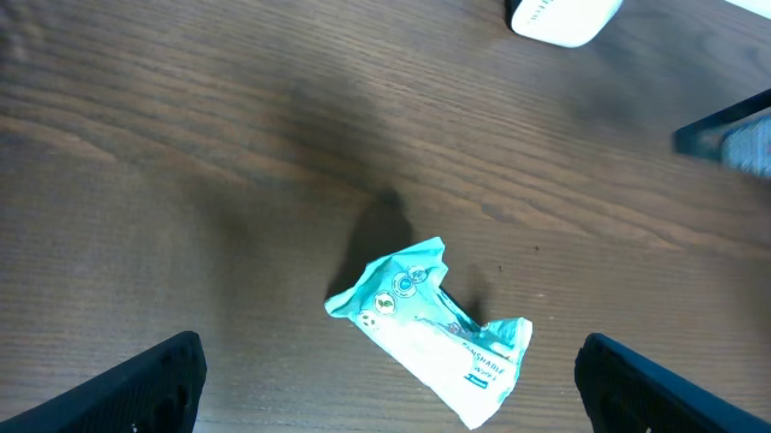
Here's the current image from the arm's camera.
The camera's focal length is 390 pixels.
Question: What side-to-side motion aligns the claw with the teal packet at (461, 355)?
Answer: Right 4.0 cm

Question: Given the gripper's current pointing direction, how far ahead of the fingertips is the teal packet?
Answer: 8.6 cm

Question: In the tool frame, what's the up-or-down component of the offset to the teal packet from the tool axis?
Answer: Down 8.8 cm

